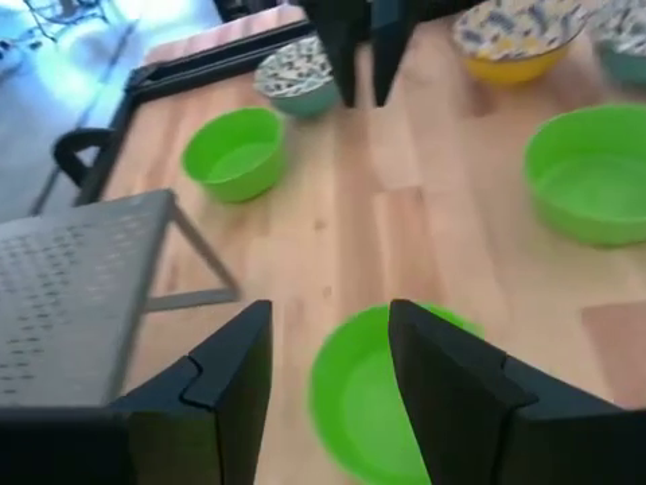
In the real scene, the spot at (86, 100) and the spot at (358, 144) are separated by 302.7 centimetres, point to point.
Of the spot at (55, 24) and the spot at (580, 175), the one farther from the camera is the spot at (55, 24).
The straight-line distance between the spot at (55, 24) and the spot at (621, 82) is 466.3 centimetres.
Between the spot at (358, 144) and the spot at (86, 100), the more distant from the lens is the spot at (86, 100).
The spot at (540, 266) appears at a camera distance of 34.5 centimetres.
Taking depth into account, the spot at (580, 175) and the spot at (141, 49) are 344.2 centimetres apart.
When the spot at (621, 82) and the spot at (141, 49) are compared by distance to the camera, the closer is the spot at (621, 82).
